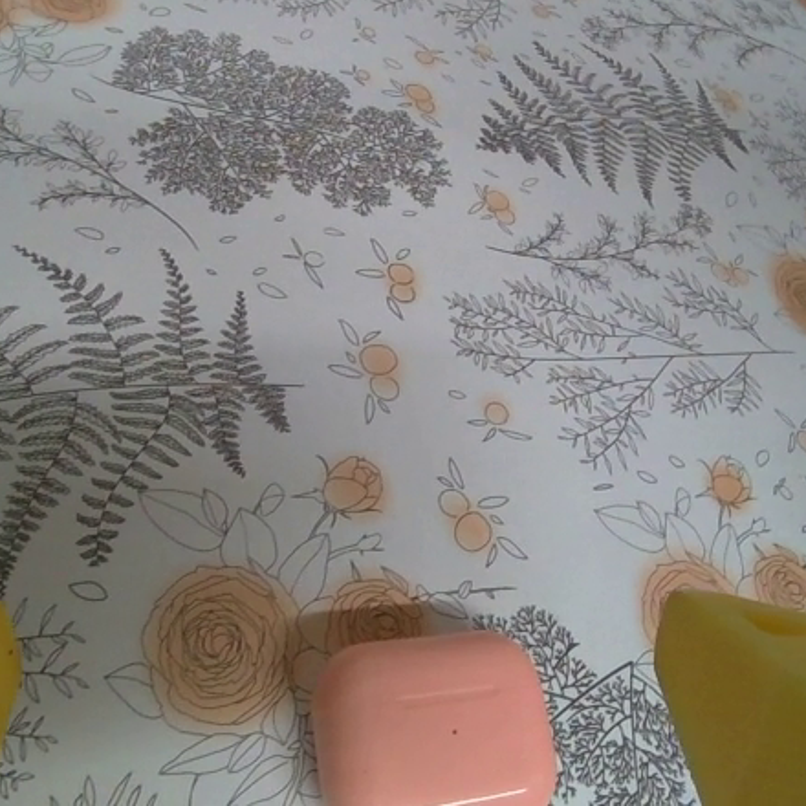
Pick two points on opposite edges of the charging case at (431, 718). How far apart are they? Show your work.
Actual size ~ 5.9 cm
Edge pixels: (312, 718), (548, 718)
Size in pixels = 548 - 312 = 236 px
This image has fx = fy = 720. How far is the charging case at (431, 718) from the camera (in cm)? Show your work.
Depth = focal length * actual size / size in pixels = 720 * 5.9 / 236 = 18.0 cm
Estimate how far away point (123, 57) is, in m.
0.26
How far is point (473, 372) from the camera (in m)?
0.24
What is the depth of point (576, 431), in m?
0.24
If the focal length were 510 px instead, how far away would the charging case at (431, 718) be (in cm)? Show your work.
Depth = focal length * actual size / size in pixels = 510 * 5.9 / 236 = 12.8 cm
